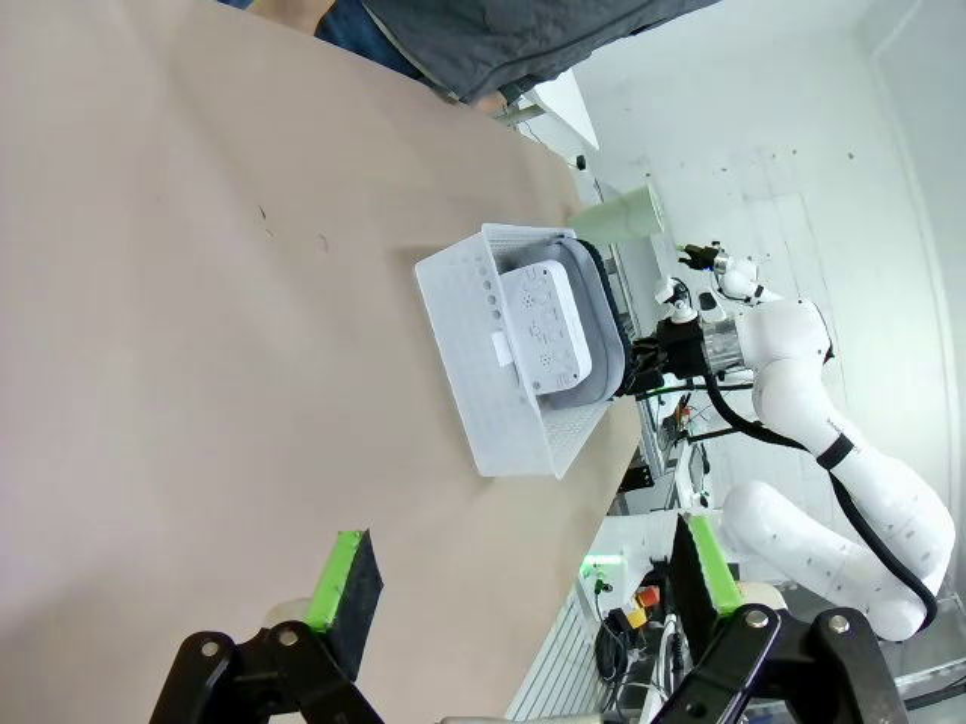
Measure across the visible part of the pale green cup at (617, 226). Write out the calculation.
Real span: about 7.5 cm
Opposite edges: (608, 201), (623, 242)
Span in pixels = sqrt((623 - 608)^2 + (242 - 201)^2) = 44 px
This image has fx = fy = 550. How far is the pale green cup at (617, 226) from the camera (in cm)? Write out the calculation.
Depth = focal length * real span / span in pixels = 550 * 7.5 / 44 = 93.8 cm
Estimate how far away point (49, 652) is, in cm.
14.2
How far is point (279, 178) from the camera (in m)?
0.33
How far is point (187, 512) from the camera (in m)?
0.22
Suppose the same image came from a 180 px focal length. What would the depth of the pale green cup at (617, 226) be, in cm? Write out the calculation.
Depth = focal length * real span / span in pixels = 180 * 7.5 / 44 = 30.7 cm
